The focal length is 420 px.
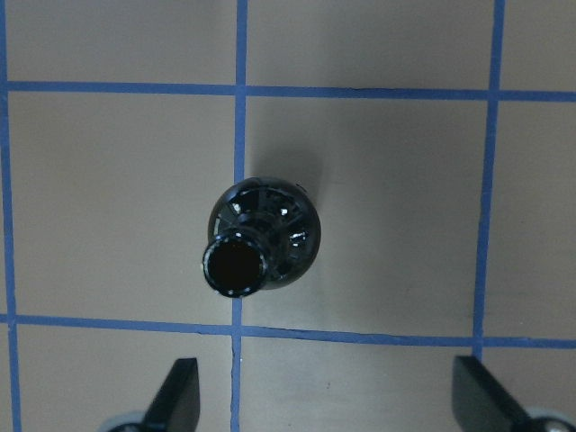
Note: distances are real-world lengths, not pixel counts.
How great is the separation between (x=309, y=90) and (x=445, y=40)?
0.442 ft

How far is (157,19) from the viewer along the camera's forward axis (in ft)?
1.309

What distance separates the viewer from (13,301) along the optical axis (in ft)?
1.421

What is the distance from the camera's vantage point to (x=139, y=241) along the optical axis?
1.380ft

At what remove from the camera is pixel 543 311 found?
1.344 feet

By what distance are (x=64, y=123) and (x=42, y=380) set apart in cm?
27.0

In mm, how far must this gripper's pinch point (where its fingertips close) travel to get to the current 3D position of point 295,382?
290

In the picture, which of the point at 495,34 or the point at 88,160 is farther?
the point at 88,160

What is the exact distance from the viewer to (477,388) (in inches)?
4.98

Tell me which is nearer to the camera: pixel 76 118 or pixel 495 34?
pixel 495 34

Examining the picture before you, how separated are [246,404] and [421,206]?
0.270m

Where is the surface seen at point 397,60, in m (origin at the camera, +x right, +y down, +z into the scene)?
(0.099, -0.146, 0.393)

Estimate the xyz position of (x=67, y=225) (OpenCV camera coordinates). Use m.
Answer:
(-0.227, 0.010, 0.422)

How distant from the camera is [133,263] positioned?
42.3 cm

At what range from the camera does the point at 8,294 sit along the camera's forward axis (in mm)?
432

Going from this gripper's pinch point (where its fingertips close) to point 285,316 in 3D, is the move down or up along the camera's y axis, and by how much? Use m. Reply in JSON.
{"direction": "down", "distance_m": 0.044}

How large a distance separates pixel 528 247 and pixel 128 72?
0.426 meters

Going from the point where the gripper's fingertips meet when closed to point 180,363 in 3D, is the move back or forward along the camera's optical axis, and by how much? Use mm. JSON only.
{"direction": "back", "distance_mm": 20}

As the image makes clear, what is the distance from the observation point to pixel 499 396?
11.7cm

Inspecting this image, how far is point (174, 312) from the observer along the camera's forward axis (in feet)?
1.397

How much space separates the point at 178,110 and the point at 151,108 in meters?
0.027

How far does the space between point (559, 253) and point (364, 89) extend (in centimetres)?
24.7

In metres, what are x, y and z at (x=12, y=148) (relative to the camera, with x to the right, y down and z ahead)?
(-0.282, -0.067, 0.417)

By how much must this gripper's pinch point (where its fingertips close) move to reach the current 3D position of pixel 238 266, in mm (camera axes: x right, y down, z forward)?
(-33, -38, 4)
